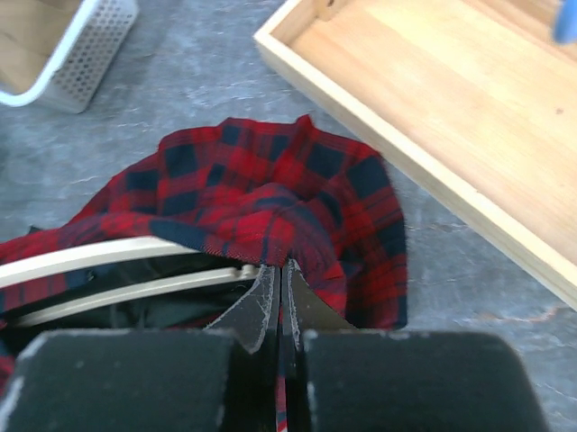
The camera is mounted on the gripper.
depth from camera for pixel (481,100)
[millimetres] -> about 413 millimetres
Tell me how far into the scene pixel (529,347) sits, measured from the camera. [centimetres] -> about 35.9 centimetres
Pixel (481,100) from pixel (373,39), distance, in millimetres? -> about 156 millimetres
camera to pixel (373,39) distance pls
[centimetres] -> about 45.6 centimetres
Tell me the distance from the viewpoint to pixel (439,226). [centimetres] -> about 39.9 centimetres
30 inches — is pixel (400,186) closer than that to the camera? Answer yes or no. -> yes
